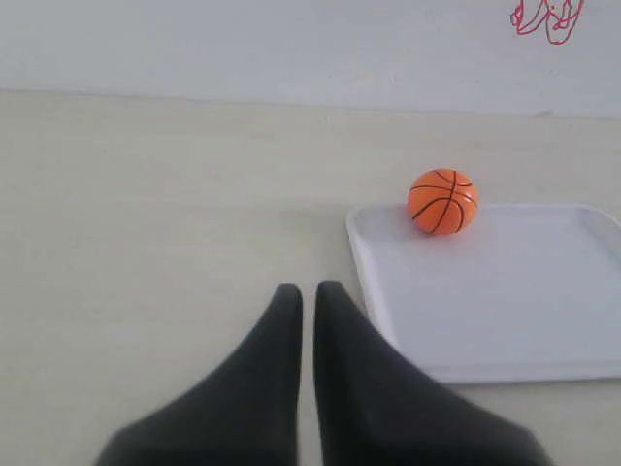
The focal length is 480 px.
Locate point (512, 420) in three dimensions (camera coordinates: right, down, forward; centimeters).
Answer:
(12.5, 12.8, 29.5)

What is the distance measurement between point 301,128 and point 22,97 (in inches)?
14.50

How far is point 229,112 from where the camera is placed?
0.643 m

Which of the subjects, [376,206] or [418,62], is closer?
[376,206]

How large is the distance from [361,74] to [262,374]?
1.976 ft

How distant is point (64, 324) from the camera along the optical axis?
33.5 centimetres

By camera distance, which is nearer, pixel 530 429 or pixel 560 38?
pixel 530 429

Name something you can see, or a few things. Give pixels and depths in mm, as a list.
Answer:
- orange ball (443, 201): 409 mm
- tray (524, 311): 371 mm

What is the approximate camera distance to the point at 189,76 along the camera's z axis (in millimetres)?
625

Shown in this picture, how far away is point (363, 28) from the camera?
599 mm

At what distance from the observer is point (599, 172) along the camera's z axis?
1.842 ft

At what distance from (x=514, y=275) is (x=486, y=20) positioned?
0.354 metres

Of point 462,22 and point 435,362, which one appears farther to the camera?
point 462,22

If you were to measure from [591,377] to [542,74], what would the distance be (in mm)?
452

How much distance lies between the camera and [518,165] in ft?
1.850

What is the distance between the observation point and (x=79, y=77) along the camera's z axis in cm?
62.5

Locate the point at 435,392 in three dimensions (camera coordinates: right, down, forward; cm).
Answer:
(1.8, 2.6, 6.9)

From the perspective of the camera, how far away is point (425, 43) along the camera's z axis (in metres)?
0.613
